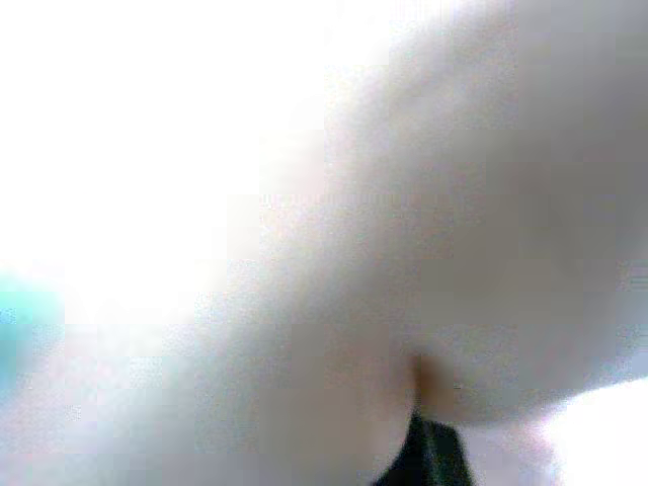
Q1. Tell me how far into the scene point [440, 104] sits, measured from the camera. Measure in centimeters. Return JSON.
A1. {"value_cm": 7.1}

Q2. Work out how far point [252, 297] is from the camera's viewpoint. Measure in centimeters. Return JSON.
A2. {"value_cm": 6.8}

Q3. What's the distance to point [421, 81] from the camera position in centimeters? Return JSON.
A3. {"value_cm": 7.2}

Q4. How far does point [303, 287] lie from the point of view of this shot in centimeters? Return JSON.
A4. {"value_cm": 7.0}

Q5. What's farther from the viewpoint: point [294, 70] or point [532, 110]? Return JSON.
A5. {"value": "point [532, 110]"}

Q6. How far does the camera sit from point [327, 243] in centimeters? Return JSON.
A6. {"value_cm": 7.4}

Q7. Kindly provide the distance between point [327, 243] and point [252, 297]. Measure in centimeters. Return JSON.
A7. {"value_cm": 1.6}

